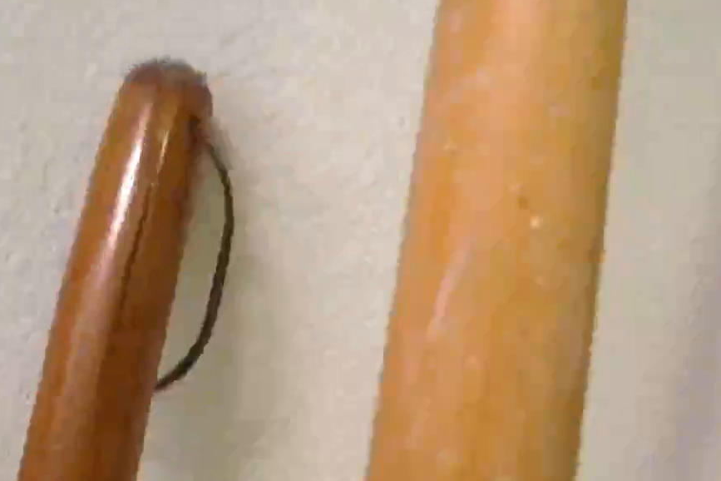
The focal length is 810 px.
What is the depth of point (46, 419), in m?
0.204
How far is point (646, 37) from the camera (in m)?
0.317
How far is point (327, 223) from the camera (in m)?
0.284
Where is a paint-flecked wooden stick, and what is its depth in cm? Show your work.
Position in the image: (474, 454)
Opposite edges: (414, 164), (606, 186)
Span in the image = sqrt((606 - 414)^2 + (186 - 164)^2) = 193 px
Actual span: about 2.7 cm
Distance = focal length * actual span / span in the image = 810 * 2.7 / 193 = 11.3 cm
